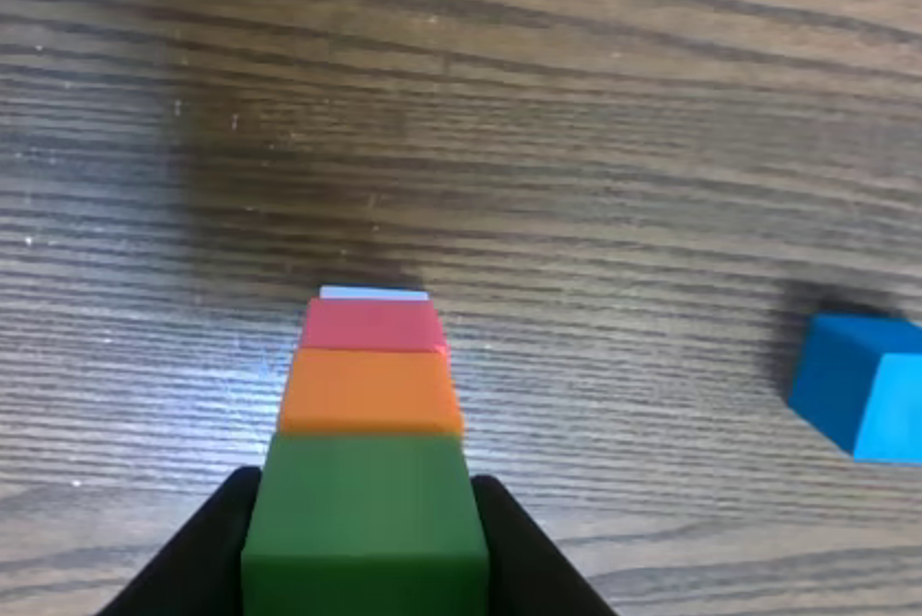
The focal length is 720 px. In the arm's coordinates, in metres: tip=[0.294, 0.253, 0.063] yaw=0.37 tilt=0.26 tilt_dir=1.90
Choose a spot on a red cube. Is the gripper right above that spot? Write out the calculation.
Red cube: pixel (373, 323)
Going straight down, the gripper lands at: (362, 510)
Error right in the image ≈ 0.002 m
Error up in the image ≈ 0.016 m
Image right, in the arm's axes = (cos(yaw), sin(yaw)) = (cos(0.37), sin(0.37)) = (0.932, 0.362)
Image up, in the arm's axes = (-sin(yaw), cos(yaw)) = (-0.362, 0.932)
Move = error right × image right + error up × image up = 0.002 × (0.932, 0.362) + 0.016 × (-0.362, 0.932) = (-0.004, 0.016) m
New position = tip + move = (0.294, 0.253) + (-0.004, 0.016) = (0.290, 0.269) m
Length of the move = √((-0.004)² + 0.016²) = 0.016 m
Lined up (within 0.02 m)? 0.016 < 0.02, so yes
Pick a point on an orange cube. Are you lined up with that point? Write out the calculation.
Orange cube: pixel (373, 393)
Going straight down, the gripper lands at: (362, 510)
Error right in the image ≈ 0.001 m
Error up in the image ≈ 0.014 m
Image right, in the arm's axes = (cos(yaw), sin(yaw)) = (cos(0.37), sin(0.37)) = (0.932, 0.362)
Image up, in the arm's axes = (-sin(yaw), cos(yaw)) = (-0.362, 0.932)
Move = error right × image right + error up × image up = 0.001 × (0.932, 0.362) + 0.014 × (-0.362, 0.932) = (-0.004, 0.013) m
New position = tip + move = (0.294, 0.253) + (-0.004, 0.013) = (0.290, 0.266) m
Length of the move = √((-0.004)² + 0.013²) = 0.014 m
Lined up (within 0.02 m)? 0.014 < 0.02, so yes
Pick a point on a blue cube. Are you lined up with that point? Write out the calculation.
Blue cube: pixel (894, 386)
Going straight down, the gripper lands at: (362, 510)
Error right in the image ≈ 0.116 m
Error up in the image ≈ -0.001 m
Image right, in the arm's axes = (cos(yaw), sin(yaw)) = (cos(0.37), sin(0.37)) = (0.932, 0.362)
Image up, in the arm's axes = (-sin(yaw), cos(yaw)) = (-0.362, 0.932)
Move = error right × image right + error up × image up = 0.116 × (0.932, 0.362) + (-0.001) × (-0.362, 0.932) = (0.108, 0.041) m
New position = tip + move = (0.294, 0.253) + (0.108, 0.041) = (0.402, 0.294) m
Length of the move = √(0.108² + 0.041²) = 0.116 m
Lined up (within 0.02 m)? 0.116 ≥ 0.02, so no
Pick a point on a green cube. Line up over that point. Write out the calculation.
Green cube: pixel (364, 573)
Going straight down, the gripper lands at: (362, 510)
Error right in the image ≈ 0.000 m
Error up in the image ≈ 0.009 m (as if seen from straight overhead; perspective puts the point's pixel below the landing spot)
Image right, in the arm's axes = (cos(yaw), sin(yaw)) = (cos(0.37), sin(0.37)) = (0.932, 0.362)
Image up, in the arm's axes = (-sin(yaw), cos(yaw)) = (-0.362, 0.932)
Move = error right × image right + error up × image up = 0.000 × (0.932, 0.362) + 0.009 × (-0.362, 0.932) = (-0.003, 0.008) m
New position = tip + move = (0.294, 0.253) + (-0.003, 0.008) = (0.291, 0.261) m
Length of the move = √((-0.003)² + 0.008²) = 0.009 m
Lined up before moving (within 0.02 m)? 0.009 < 0.02, so yes
